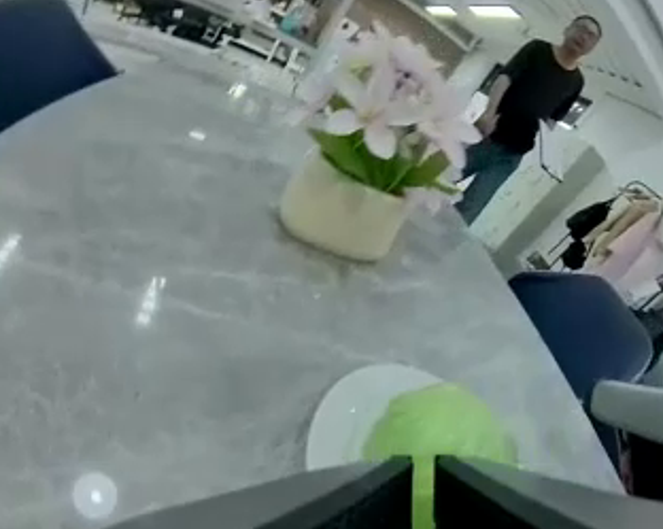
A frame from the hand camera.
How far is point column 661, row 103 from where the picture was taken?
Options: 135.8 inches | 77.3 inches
77.3 inches

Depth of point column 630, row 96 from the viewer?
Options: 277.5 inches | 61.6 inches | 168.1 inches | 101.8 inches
101.8 inches

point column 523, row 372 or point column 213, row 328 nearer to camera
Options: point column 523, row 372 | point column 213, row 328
point column 213, row 328

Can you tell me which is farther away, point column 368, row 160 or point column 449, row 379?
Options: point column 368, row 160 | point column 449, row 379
point column 368, row 160

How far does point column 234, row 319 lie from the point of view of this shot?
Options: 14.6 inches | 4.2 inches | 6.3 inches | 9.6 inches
9.6 inches

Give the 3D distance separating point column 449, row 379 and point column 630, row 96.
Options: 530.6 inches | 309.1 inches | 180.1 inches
180.1 inches

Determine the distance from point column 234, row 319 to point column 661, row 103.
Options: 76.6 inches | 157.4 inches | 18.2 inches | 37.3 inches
157.4 inches

